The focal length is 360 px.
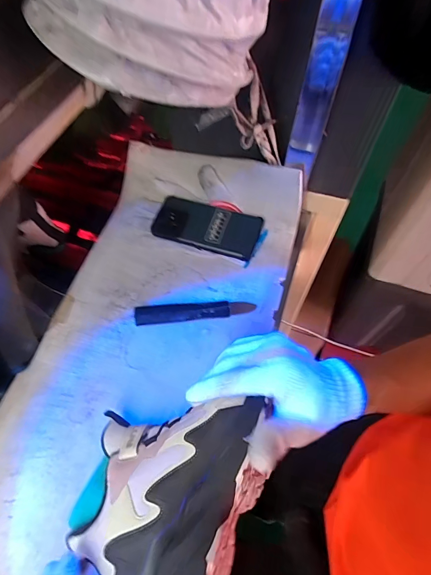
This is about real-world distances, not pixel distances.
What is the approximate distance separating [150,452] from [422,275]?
70.6 centimetres

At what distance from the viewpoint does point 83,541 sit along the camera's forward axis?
1.030 feet

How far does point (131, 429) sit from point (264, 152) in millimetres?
398

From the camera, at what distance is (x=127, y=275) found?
0.532 meters

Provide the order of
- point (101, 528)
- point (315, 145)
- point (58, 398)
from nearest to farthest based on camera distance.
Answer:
point (101, 528) < point (58, 398) < point (315, 145)

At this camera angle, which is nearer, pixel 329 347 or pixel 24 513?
pixel 24 513

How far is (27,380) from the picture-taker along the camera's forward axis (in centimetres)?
43.8

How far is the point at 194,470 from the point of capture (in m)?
0.320

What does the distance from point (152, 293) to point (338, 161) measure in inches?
13.16

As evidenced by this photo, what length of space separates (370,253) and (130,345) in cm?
88.5

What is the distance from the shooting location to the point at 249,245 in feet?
1.849

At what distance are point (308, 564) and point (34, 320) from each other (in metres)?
0.470

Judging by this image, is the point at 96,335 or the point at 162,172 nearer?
the point at 96,335

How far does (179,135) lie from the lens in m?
0.586

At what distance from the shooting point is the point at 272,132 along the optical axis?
0.482 meters

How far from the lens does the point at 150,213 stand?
0.595 m

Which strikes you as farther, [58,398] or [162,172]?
[162,172]

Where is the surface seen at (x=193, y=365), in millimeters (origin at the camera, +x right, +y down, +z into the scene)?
(-31, 103, 462)

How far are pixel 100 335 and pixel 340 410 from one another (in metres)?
0.310

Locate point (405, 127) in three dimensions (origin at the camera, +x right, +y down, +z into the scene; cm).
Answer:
(38.2, -32.0, 78.5)

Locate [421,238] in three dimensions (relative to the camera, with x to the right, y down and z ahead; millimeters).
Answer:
(392, -89, 731)

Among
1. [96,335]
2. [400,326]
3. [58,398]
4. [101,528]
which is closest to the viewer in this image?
[101,528]

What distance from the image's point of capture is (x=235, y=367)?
0.343 metres
